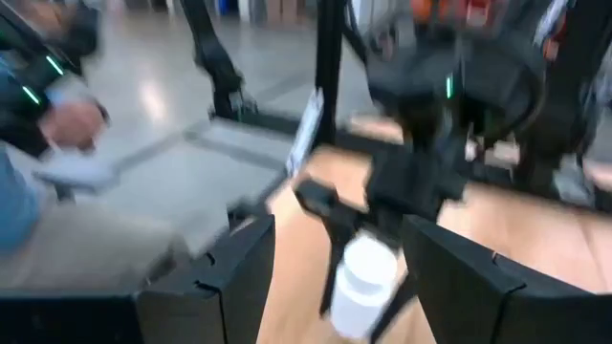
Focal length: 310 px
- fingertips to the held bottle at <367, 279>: 105 millimetres
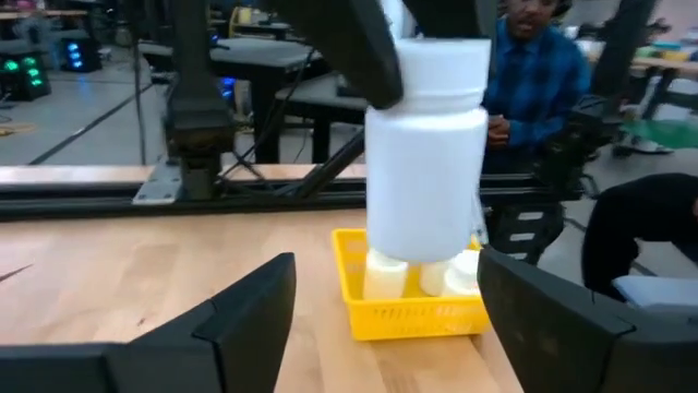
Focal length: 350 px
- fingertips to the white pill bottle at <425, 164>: 32 millimetres
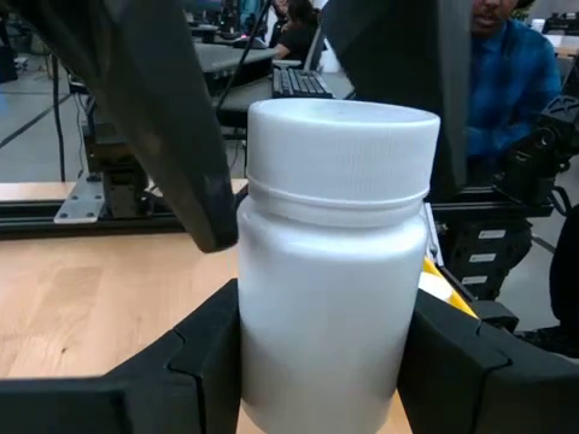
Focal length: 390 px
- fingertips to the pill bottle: 45 millimetres
